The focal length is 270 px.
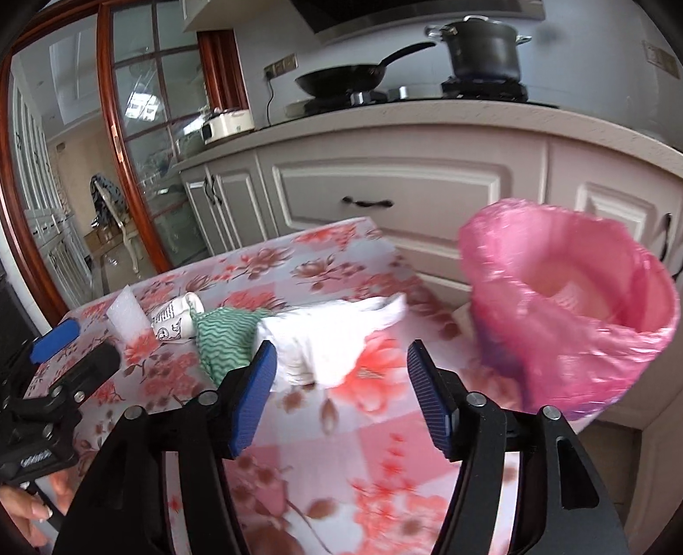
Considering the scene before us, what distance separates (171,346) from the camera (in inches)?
10.69

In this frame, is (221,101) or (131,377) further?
(221,101)

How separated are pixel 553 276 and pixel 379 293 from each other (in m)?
0.25

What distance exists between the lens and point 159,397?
20.7 cm

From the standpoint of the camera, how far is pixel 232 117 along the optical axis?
1116mm

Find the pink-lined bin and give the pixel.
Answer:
(572, 305)

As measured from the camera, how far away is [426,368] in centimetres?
9.5

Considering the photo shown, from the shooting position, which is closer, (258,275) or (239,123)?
(258,275)

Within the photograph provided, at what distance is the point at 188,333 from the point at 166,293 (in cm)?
18.9

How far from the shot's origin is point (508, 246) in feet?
0.90

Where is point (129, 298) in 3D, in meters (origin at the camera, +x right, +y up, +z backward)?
(-0.286, -0.027, -0.281)

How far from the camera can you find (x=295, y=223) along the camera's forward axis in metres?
0.79

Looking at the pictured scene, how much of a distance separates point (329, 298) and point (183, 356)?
0.18 metres

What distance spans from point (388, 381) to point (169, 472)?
0.20 m

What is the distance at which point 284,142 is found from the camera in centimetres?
62.4

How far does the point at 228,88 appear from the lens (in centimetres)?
128.7

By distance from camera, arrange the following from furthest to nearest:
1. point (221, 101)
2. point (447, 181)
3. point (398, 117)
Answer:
point (221, 101)
point (447, 181)
point (398, 117)

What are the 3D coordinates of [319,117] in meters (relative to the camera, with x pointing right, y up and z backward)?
(-0.046, 0.339, -0.498)

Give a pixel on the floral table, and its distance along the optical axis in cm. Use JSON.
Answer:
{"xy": [382, 454], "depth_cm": 15.0}
